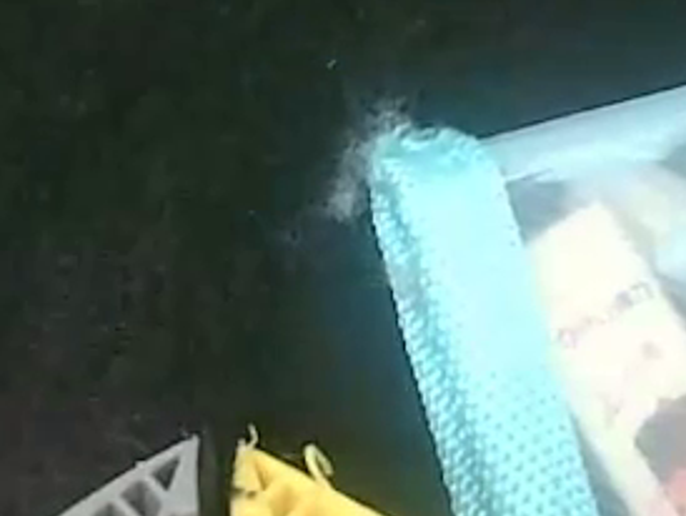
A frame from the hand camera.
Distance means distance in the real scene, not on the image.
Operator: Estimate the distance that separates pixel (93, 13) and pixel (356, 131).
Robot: About 3.4 centimetres
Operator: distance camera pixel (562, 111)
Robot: About 13.9 centimetres
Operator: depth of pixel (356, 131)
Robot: About 13.8 centimetres
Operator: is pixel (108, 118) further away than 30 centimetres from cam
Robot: No
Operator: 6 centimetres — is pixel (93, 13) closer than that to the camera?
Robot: No
